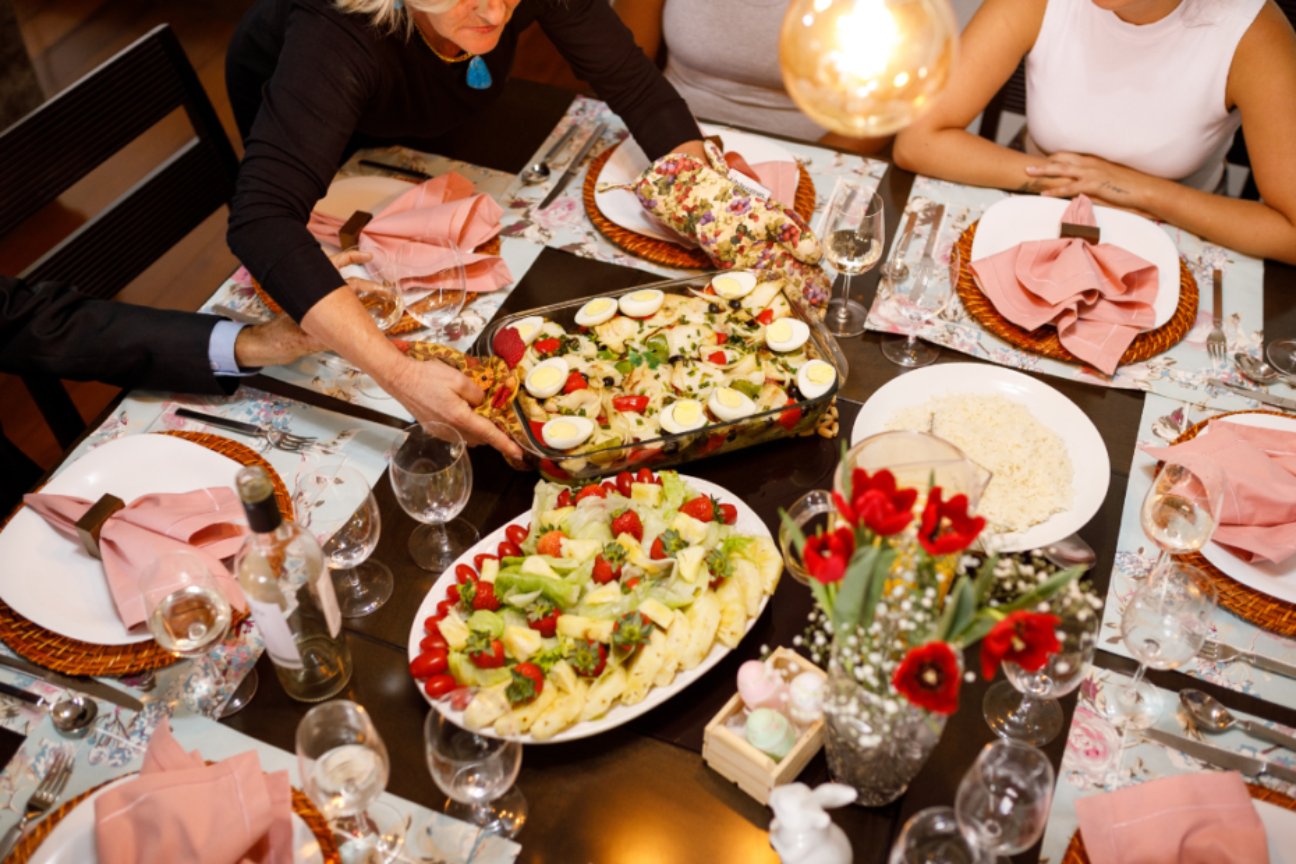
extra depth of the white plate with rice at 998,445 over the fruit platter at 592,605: 0.19m.
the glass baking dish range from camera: 1.37m.
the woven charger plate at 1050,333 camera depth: 1.58m.
